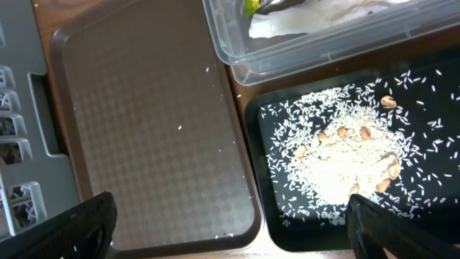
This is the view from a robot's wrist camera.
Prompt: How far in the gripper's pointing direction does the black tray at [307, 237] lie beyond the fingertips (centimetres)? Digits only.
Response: 13.8

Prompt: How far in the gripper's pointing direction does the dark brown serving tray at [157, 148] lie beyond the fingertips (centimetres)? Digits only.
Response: 24.0

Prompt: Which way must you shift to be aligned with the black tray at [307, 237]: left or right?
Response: right

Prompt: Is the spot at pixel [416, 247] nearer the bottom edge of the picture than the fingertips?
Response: yes

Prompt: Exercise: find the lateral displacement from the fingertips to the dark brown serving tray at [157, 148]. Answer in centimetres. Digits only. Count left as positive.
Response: +11.0

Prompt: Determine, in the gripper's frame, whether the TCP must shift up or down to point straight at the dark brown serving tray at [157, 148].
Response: down

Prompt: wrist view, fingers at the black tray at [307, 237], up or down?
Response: down

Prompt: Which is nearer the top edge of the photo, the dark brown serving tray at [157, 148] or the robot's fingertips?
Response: the dark brown serving tray at [157, 148]

